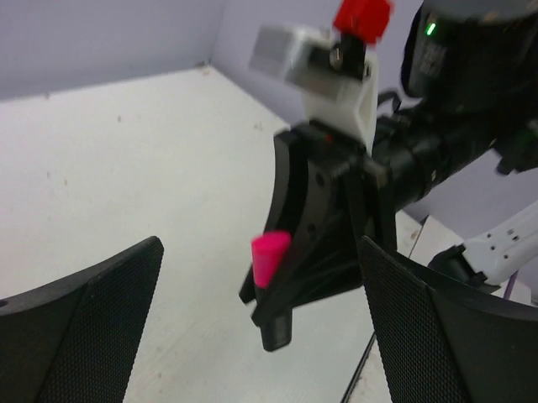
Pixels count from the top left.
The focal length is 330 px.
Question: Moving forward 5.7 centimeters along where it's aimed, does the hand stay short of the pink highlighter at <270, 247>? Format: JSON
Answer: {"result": false}

